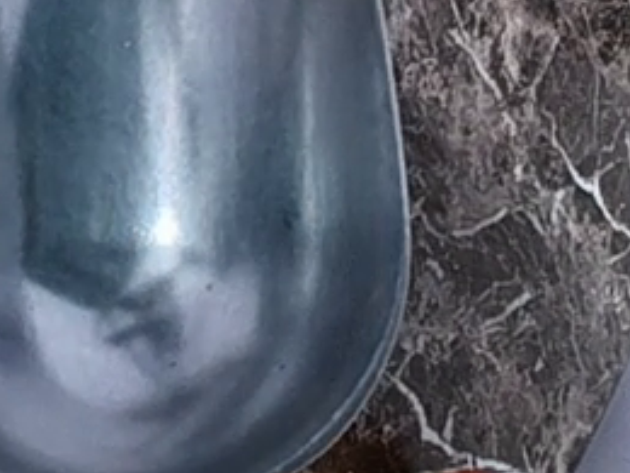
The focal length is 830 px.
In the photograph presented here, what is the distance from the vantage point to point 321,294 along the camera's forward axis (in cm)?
11.1

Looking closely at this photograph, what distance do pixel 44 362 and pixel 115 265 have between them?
1.7 centimetres

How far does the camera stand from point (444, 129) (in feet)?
1.205

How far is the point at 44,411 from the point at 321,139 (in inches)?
2.01

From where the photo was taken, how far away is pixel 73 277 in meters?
0.106

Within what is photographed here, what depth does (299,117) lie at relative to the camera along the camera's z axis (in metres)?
0.114

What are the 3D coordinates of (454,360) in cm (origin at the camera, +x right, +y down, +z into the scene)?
(6.8, 5.9, 39.7)

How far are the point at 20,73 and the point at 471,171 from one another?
0.301 meters

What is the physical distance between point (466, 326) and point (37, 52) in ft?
1.054

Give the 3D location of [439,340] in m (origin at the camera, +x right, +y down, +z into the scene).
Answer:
(0.059, 0.048, 0.387)

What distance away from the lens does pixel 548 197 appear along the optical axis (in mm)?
430

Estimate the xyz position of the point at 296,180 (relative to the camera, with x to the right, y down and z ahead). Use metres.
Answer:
(-0.003, -0.008, 0.114)

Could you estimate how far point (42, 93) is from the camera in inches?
4.17

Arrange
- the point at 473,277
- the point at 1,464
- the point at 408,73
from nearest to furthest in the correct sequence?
1. the point at 1,464
2. the point at 408,73
3. the point at 473,277

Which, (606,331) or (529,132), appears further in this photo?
(606,331)

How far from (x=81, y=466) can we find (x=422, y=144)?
28.4 cm

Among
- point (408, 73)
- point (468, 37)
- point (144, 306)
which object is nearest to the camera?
point (144, 306)

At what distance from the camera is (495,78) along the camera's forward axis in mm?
387

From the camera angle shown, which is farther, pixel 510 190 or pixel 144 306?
pixel 510 190

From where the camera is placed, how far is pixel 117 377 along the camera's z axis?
10.4 cm

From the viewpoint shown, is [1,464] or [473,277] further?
[473,277]

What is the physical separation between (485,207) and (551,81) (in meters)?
0.081

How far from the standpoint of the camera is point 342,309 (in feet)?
0.359
